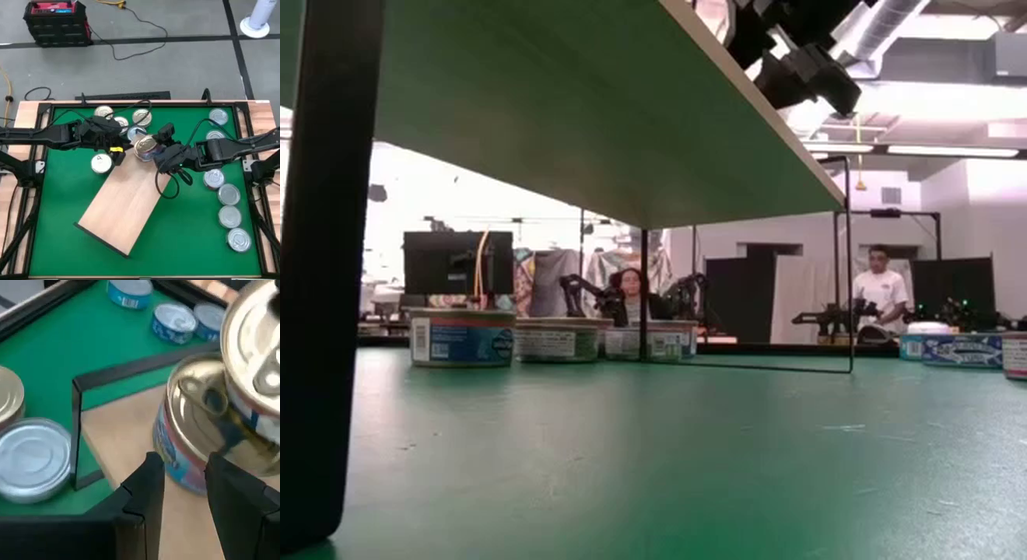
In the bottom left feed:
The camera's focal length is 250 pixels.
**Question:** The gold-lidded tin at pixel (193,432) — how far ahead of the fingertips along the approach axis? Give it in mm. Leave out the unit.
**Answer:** 26

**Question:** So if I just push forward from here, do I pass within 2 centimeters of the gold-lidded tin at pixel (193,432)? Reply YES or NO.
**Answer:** YES.

